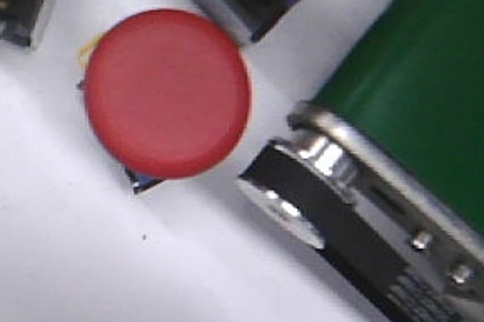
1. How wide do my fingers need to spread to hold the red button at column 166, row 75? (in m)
~0.037 metres
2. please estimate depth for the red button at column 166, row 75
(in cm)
~18.4 centimetres
